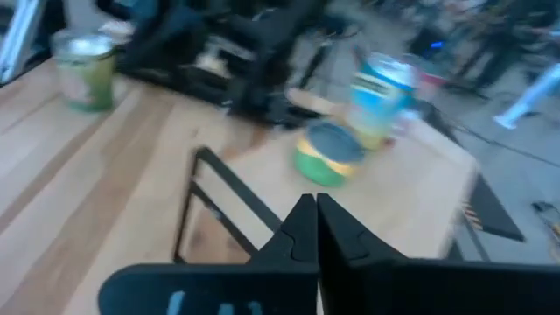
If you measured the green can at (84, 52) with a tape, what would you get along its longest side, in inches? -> 4.2 inches
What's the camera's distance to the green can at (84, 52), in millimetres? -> 373 millimetres
